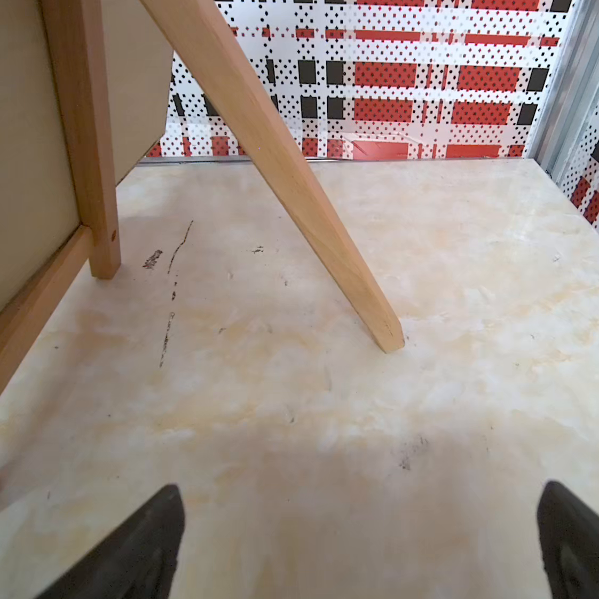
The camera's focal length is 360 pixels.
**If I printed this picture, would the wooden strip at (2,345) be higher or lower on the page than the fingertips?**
higher

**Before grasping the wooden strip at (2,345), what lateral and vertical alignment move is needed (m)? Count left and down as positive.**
[0.153, -0.004]

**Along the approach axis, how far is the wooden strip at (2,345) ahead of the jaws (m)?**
0.068

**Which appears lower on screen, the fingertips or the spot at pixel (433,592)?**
the spot at pixel (433,592)

